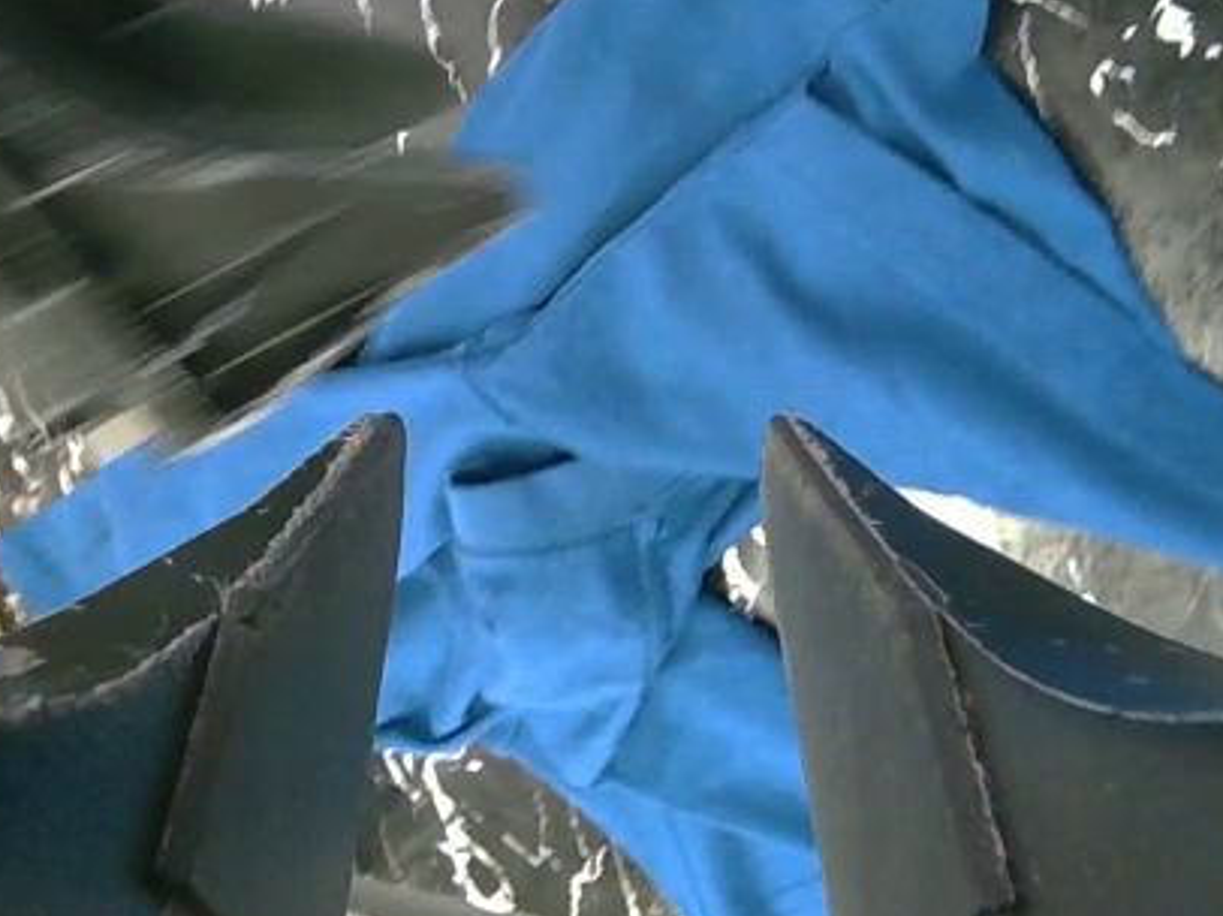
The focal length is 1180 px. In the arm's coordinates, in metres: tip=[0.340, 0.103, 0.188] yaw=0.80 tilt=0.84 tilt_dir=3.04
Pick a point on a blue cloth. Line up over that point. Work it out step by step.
Blue cloth: at (805, 215)
Where the gripper would land: (971, 237)
Gap right in the picture ≈ -0.037 m
Gap up in the picture ≈ 0.003 m
Picture right, in the arm's axes = (cos(yaw), sin(yaw)) = (cos(0.80), sin(0.80)) = (0.697, 0.717)
Picture up, in the arm's axes = (-sin(yaw), cos(yaw)) = (-0.717, 0.697)
Move = gap right * picture right + gap up * picture up = -0.037 * (0.697, 0.717) + 0.003 * (-0.717, 0.697) = (-0.028, -0.024) m
Target = tip + move = (0.340, 0.103) + (-0.028, -0.024) = (0.312, 0.079) m
Distance to move = sqrt((-0.028)^2 + (-0.024)^2) = 0.037 m
Already lined up (within 0.02 m)? 0.037 >= 0.02, so no
